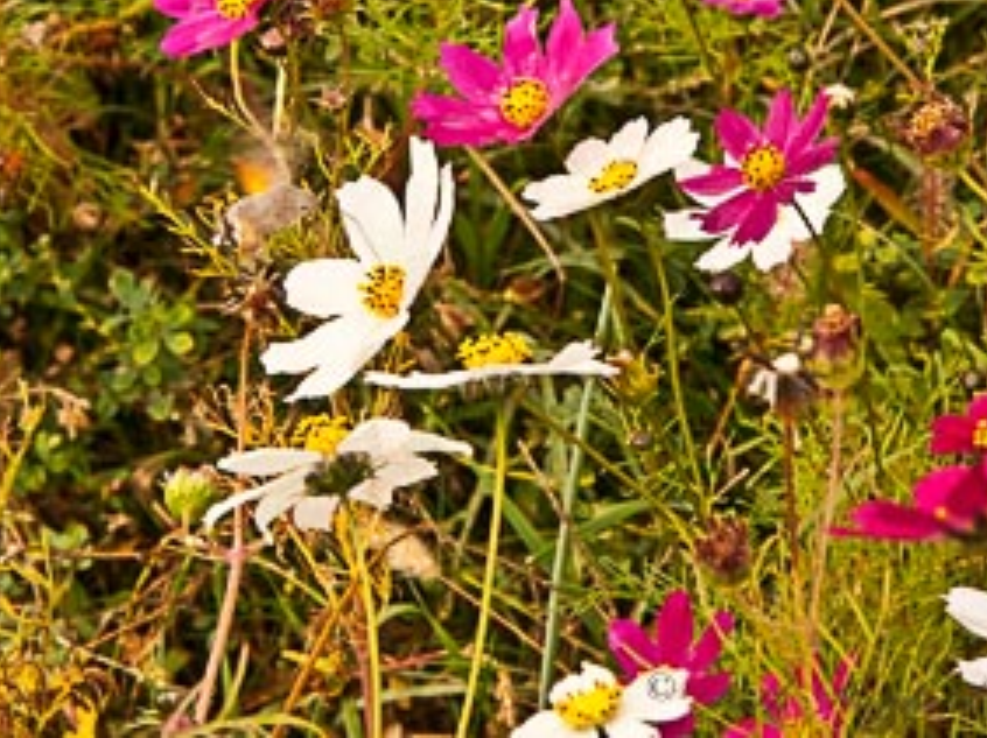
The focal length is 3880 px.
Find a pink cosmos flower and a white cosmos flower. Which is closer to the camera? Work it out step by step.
Pink cosmos flower: pixel (960, 494), depth ≈ 92.2 cm
White cosmos flower: pixel (334, 470), depth ≈ 103.8 cm
Comparison: 92.2 < 103.8
Closer to the camera: pink cosmos flower
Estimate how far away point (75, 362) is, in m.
1.422
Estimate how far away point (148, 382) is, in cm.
137.5
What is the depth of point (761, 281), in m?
1.303
